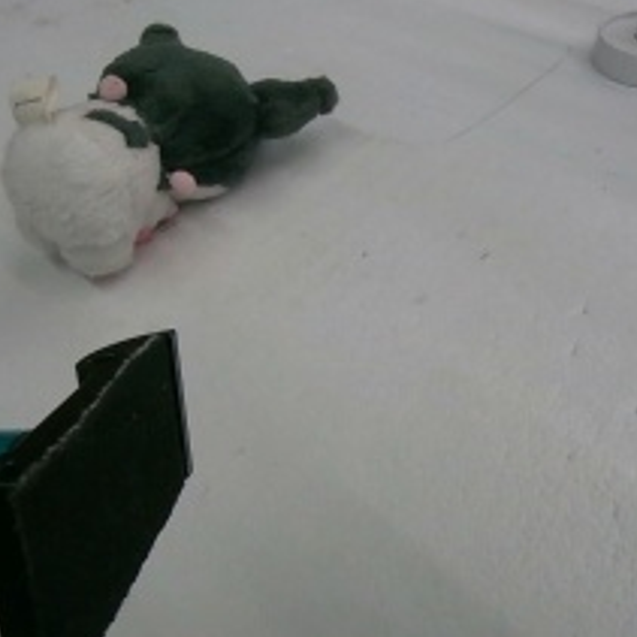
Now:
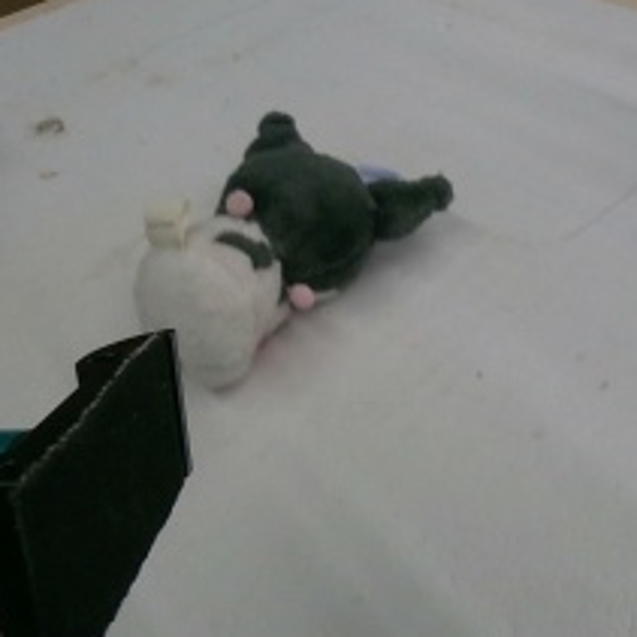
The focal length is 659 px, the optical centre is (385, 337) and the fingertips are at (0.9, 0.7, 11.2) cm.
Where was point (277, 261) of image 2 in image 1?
[153, 144]
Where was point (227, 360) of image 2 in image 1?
[104, 240]
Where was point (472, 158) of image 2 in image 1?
[359, 75]
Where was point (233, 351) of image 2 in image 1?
[109, 229]
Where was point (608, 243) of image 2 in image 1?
[490, 141]
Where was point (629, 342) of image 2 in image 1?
[509, 220]
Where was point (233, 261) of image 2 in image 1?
[105, 135]
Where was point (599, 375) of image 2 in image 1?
[480, 248]
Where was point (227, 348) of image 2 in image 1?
[102, 225]
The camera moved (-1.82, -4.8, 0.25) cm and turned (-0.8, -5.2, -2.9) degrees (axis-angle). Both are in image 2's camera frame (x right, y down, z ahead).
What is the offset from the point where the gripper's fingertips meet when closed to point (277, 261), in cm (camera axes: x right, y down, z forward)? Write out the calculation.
Match in image 1: (153, 144)
Lens distortion: small
Without the rotation = (153, 144) rotated by (0.8, 5.2, 2.9) degrees = (227, 129)
Parallax in y = 129 − 261 = -132 px
Pixels from centre = 129 − 337 = -208 px
Depth = (focal length × move down − pixels from centre × move ahead) ÷ parallax = (659 × (-4.8) − (-208) × 0.25) ÷ (-132) = (-3163.2 − (-52)) ÷ (-132) = -3111.2 ÷ (-132) = 23.6 cm
Right of the camera = (x − centre x) × depth ÷ focal length = (277 − 385) × 23.6 ÷ 659 = -3.9 cm
Down from the camera = (y − centre y) × depth ÷ focal length = (261 − 337) × 23.6 ÷ 659 = -2.7 cm
From the fingertips = (right, down, depth) − fingertips = (-3.9, -2.7, 23.6) − (0.9, 0.7, 11.2) = (-4.8, -3.4, 12.4) cm
Would the fingertips close on that exact spot? no
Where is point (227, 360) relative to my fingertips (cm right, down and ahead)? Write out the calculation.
Match in image 1: (104, 240)
Lens distortion: small
Without the rotation = (104, 240) rotated by (0.8, 5.2, 2.9) degrees = (177, 222)
Parallax in y = 222 − 360 = -138 px
Pixels from centre = 222 − 337 = -115 px
Depth = (focal length × move down − pixels from centre × move ahead) ÷ parallax = (659 × (-4.8) − (-115) × 0.25) ÷ (-138) = (-3163.2 − (-28.75)) ÷ (-138) = -3134.45 ÷ (-138) = 22.7 cm
Right of the camera = (x − centre x) × depth ÷ focal length = (227 − 385) × 22.7 ÷ 659 = -5.4 cm
Down from the camera = (y − centre y) × depth ÷ focal length = (360 − 337) × 22.7 ÷ 659 = 0.8 cm
From the fingertips = (right, down, depth) − fingertips = (-5.4, 0.8, 22.7) − (0.9, 0.7, 11.2) = (-6.3, 0.1, 11.5) cm
Would the fingertips close on that exact spot? no
